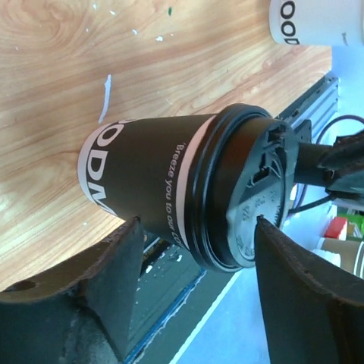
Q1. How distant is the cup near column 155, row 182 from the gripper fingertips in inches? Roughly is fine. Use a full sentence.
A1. The Euclidean distance from the gripper fingertips to the cup near column 155, row 182 is 1 in.

